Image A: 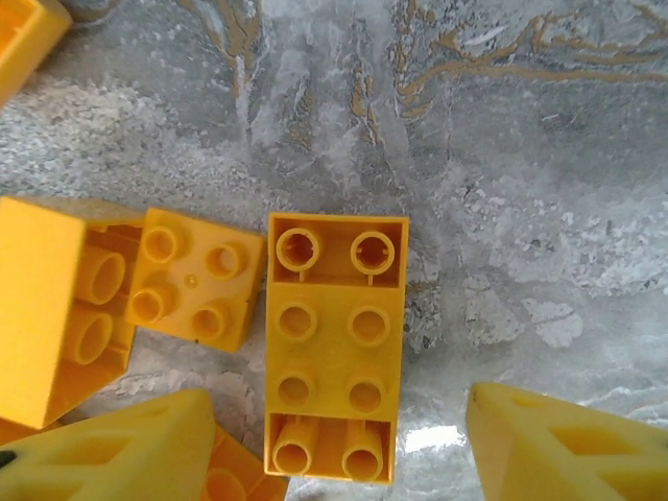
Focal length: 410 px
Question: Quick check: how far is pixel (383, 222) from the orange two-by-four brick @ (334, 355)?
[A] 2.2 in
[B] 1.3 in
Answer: [B] 1.3 in

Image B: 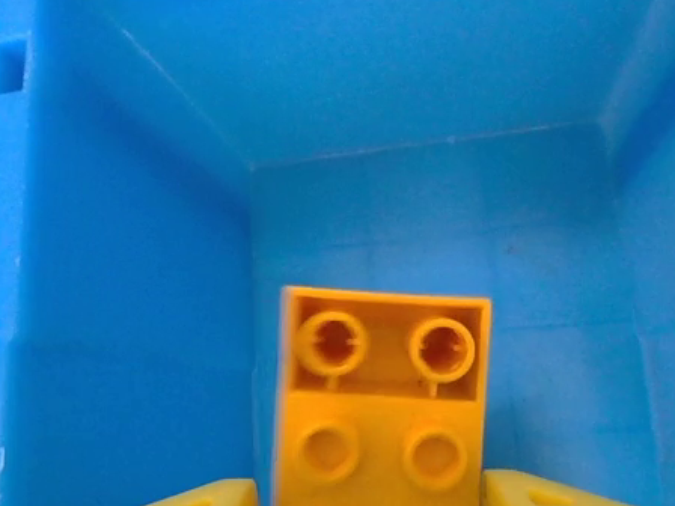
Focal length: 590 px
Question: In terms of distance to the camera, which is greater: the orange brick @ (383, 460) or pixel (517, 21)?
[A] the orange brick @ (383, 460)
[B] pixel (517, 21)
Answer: [B] pixel (517, 21)

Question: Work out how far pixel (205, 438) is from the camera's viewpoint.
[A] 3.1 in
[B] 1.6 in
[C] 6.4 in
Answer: [C] 6.4 in

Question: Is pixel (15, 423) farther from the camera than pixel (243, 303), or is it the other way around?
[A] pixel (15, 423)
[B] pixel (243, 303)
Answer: [B] pixel (243, 303)

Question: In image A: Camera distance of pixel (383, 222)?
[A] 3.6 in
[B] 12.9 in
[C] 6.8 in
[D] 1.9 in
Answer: [A] 3.6 in

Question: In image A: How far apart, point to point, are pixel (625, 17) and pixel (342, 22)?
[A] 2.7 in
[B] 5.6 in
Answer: [A] 2.7 in

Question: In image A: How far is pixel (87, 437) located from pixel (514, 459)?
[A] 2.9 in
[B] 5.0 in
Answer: [A] 2.9 in

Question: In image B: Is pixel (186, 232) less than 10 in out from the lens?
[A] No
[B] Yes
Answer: [B] Yes

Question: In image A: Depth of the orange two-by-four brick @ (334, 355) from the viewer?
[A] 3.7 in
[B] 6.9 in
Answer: [A] 3.7 in

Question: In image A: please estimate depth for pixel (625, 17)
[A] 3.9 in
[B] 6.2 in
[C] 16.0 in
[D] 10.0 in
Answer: [A] 3.9 in

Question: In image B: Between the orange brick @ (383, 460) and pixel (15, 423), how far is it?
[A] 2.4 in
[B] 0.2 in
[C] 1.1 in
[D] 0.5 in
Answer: [A] 2.4 in

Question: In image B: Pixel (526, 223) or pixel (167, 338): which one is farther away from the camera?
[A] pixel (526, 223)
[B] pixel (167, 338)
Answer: [A] pixel (526, 223)

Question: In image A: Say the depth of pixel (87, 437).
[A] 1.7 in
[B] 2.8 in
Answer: [B] 2.8 in

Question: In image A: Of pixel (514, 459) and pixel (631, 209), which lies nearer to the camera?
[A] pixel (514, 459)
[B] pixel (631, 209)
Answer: [A] pixel (514, 459)

